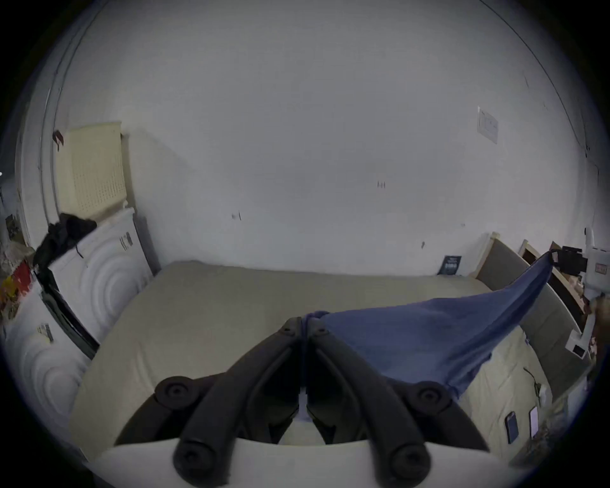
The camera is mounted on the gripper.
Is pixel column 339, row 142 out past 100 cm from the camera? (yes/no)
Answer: no
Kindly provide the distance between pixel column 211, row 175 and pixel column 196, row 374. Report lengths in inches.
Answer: 30.3 in
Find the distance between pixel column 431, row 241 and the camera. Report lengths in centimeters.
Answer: 84.4 cm
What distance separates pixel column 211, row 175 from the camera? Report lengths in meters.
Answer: 0.701 m
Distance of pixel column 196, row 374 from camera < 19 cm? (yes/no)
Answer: no
